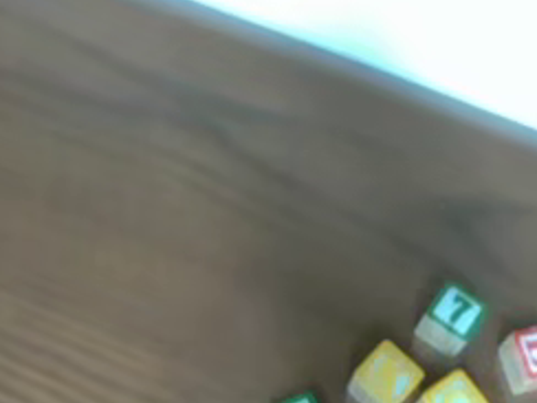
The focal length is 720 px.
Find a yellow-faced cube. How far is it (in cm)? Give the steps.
Position in the image: (388, 377)
Opposite edges: (364, 364), (405, 400)
Size in pixels = √((405 - 364)² + (400 - 364)²) = 55 px
Real size ≈ 3.0 cm
Distance = focal length · real size / size in pixels = 720 · 3.0 / 55 = 39.3 cm
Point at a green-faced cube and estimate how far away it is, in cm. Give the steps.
Position in the image: (447, 329)
Opposite edges: (434, 349), (472, 292)
Size in pixels = √((472 - 434)² + (349 - 292)²) = 69 px
Real size ≈ 4.1 cm
Distance = focal length · real size / size in pixels = 720 · 4.1 / 69 = 42.8 cm
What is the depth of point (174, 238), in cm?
46.2
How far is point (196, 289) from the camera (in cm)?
44.7
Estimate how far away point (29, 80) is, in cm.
50.8
